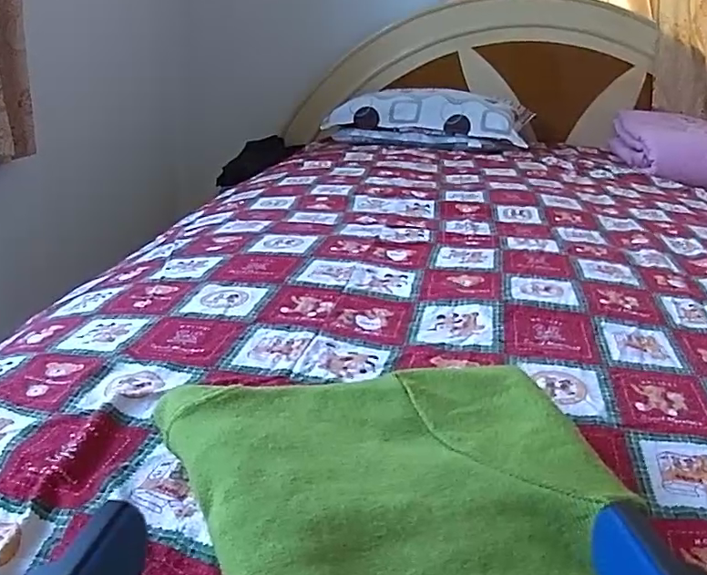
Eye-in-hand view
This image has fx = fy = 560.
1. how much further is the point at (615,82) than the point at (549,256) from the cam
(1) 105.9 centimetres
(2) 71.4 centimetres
1
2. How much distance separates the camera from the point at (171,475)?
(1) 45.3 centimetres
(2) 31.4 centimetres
2
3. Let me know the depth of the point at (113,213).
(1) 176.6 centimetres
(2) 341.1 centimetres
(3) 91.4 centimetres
1
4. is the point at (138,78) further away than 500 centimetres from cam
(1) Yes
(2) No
2
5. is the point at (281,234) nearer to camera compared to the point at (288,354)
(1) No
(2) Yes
1
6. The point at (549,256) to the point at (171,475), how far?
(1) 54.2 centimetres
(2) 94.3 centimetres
1
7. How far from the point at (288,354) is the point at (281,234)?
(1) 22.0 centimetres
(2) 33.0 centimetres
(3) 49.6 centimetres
2
